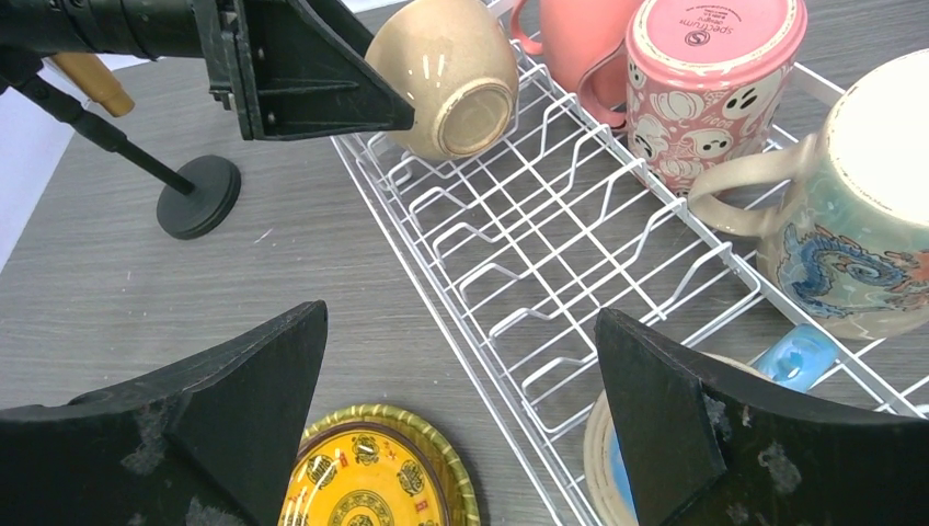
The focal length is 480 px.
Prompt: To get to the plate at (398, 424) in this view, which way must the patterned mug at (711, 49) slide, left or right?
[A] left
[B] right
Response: A

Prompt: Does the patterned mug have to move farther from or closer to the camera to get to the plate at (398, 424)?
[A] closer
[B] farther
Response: B

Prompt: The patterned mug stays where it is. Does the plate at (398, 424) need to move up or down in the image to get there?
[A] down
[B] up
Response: B

